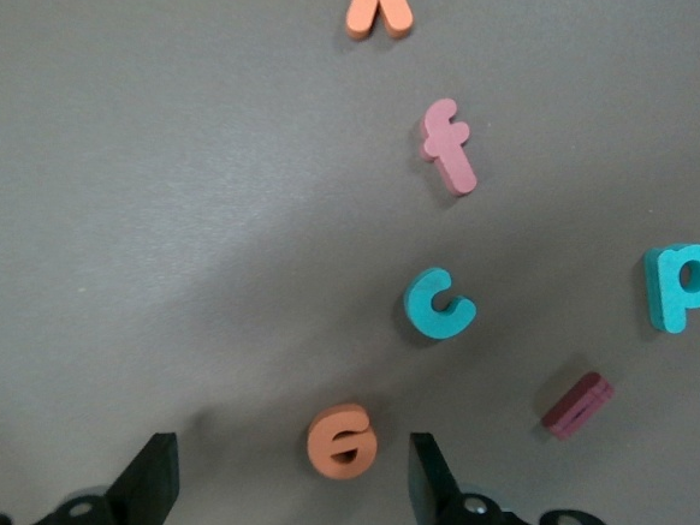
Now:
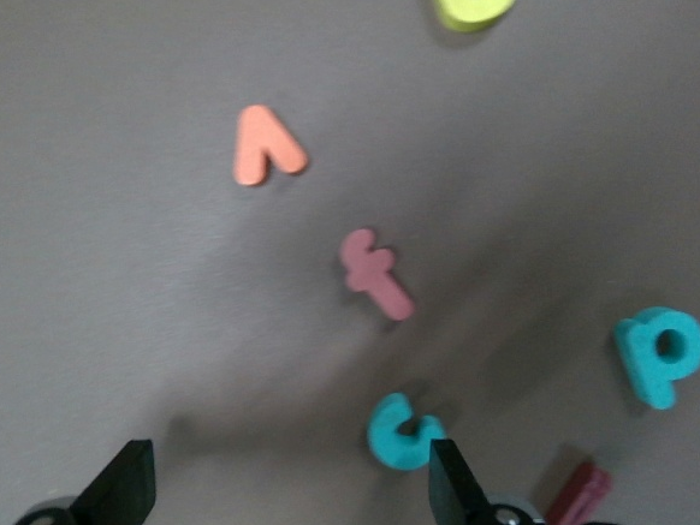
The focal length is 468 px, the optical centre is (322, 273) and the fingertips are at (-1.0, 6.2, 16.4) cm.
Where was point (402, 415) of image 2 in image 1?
[442, 282]
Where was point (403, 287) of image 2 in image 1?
[471, 162]
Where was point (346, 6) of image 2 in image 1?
out of view
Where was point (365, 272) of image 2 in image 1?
[440, 140]
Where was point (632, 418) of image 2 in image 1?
[643, 342]
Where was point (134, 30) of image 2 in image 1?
out of view
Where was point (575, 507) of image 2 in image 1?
[578, 406]
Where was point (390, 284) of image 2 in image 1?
[460, 156]
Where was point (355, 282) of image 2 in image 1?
[429, 149]
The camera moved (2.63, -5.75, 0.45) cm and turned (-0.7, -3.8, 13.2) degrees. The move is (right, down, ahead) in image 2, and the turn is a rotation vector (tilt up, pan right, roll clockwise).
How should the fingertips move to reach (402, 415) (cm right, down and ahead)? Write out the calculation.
In image 1: (442, 282)
Lens distortion: small
With the camera's turn undone = (442, 282) rotated by (0.7, 3.8, -13.2) degrees = (474, 245)
Disparity in y = 245 - 415 = -170 px
Pixels from centre = 245 - 273 = -28 px
Depth = (focal length · move down - pixels from centre · move ahead) / disparity = (468 · (-5.75) - (-28) · 0.45) / (-170) = (-2691 - (-12.6)) / (-170) = -2678.4 / (-170) = 15.8 cm
Right of the camera = (x - centre x) · depth / focal length = (402 - 322) · 15.8 / 468 = 2.7 cm
Down from the camera = (y - centre y) · depth / focal length = (415 - 273) · 15.8 / 468 = 4.8 cm
From the fingertips = (right, down, depth) - fingertips = (2.7, 4.8, 15.8) - (-1.0, 6.2, 16.4) = (3.7, -1.4, -0.6) cm
Would closing now pinch that exact spot? maybe
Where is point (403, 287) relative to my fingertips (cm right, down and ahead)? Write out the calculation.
In image 1: (471, 162)
Lens distortion: small
With the camera's turn undone = (471, 162) rotated by (0.7, 3.8, -13.2) degrees = (475, 118)
Disparity in y = 118 - 287 = -169 px
Pixels from centre = 118 - 273 = -155 px
Depth = (focal length · move down - pixels from centre · move ahead) / disparity = (468 · (-5.75) - (-155) · 0.45) / (-169) = (-2691 - (-69.75)) / (-169) = -2621.25 / (-169) = 15.5 cm
Right of the camera = (x - centre x) · depth / focal length = (403 - 322) · 15.5 / 468 = 2.7 cm
Down from the camera = (y - centre y) · depth / focal length = (287 - 273) · 15.5 / 468 = 0.5 cm
From the fingertips = (right, down, depth) - fingertips = (2.7, 0.5, 15.5) - (-1.0, 6.2, 16.4) = (3.7, -5.7, -0.9) cm
Would closing now pinch that exact spot? no
